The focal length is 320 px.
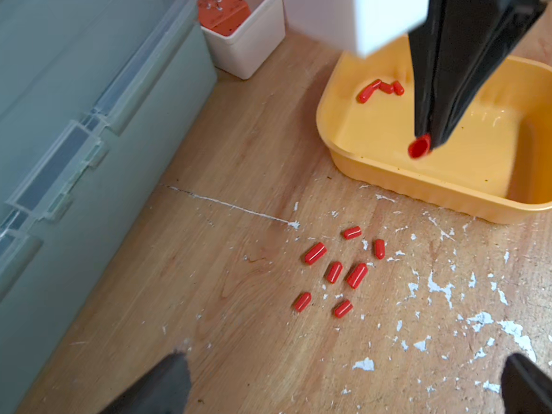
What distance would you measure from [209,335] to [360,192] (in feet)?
0.648

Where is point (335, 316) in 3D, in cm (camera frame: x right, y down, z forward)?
(5.8, 9.5, 29.7)

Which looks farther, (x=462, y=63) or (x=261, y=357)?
(x=261, y=357)

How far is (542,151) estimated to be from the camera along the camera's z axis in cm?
28.8

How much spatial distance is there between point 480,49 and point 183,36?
30.5cm

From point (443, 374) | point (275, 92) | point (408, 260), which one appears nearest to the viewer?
point (443, 374)

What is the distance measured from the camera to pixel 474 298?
26.9cm

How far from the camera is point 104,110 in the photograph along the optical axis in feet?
0.960

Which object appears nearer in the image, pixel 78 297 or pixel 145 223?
pixel 78 297

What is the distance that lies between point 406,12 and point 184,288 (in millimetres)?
318

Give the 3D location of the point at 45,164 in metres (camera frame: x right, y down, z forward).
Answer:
(-0.160, -0.030, 0.267)

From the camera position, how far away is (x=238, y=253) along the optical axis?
34.4 cm

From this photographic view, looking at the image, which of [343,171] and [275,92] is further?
[275,92]

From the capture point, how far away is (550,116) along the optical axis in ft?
0.931

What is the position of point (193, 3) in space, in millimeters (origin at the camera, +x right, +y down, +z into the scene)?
(-81, -196, 338)

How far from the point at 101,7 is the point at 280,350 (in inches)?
12.29

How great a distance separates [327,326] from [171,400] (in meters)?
0.217

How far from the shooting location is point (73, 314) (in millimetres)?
347

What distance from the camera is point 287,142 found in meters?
0.383

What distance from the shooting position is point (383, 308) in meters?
0.288

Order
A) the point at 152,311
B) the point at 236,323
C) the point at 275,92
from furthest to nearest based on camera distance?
the point at 275,92 → the point at 152,311 → the point at 236,323

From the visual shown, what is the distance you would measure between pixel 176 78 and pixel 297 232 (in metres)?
0.198

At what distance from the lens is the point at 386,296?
0.291 metres
